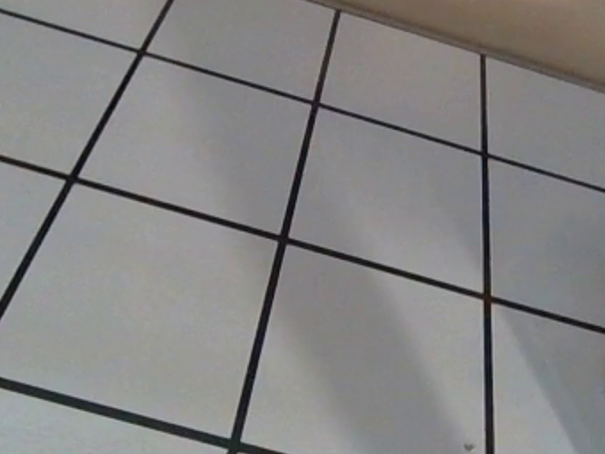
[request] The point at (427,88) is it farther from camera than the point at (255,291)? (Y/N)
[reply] Y.
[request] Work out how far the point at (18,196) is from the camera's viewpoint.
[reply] 30.5 cm.
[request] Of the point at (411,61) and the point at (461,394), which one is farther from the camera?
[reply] The point at (411,61).
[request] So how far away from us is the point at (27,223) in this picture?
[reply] 29.7 cm.
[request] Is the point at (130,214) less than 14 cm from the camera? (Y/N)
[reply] N.
